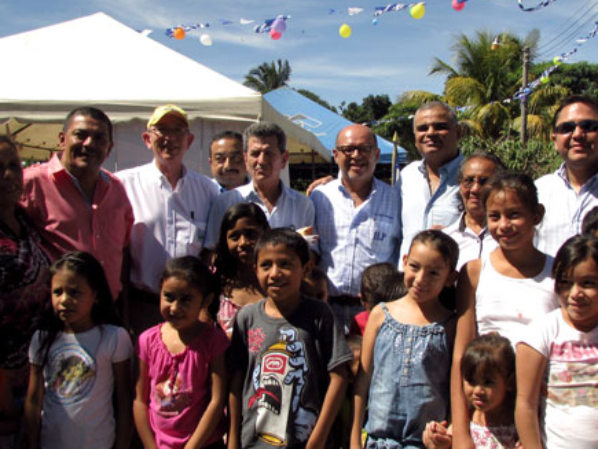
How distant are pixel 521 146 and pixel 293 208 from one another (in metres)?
12.2

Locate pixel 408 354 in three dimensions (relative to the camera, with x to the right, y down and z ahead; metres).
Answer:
(0.45, 0.53, 2.41)

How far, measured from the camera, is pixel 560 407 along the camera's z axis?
7.11 feet

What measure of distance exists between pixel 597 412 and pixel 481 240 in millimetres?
1030

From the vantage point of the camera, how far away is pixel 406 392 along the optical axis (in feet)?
7.85

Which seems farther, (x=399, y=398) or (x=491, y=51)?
(x=491, y=51)

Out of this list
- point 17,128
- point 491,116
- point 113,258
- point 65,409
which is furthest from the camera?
point 491,116

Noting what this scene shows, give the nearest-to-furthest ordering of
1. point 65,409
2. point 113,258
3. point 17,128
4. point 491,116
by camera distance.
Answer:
point 65,409, point 113,258, point 17,128, point 491,116

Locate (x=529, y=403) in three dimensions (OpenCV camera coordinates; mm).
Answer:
(859, 664, 2163)

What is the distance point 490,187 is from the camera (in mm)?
2493

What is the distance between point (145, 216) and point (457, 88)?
68.1 ft

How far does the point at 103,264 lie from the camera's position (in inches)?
128

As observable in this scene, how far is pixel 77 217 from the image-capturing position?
320cm

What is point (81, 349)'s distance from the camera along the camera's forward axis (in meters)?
2.72

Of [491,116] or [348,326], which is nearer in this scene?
[348,326]

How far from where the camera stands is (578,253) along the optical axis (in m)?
2.15

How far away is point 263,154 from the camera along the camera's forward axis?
3.40 meters

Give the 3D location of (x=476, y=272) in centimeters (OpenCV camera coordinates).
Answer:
(77, 21, 252)

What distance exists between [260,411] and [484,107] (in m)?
21.6

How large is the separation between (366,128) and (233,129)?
314 cm

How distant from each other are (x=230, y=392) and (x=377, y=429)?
654mm

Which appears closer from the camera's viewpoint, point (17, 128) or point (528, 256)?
point (528, 256)

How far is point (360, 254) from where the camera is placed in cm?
338
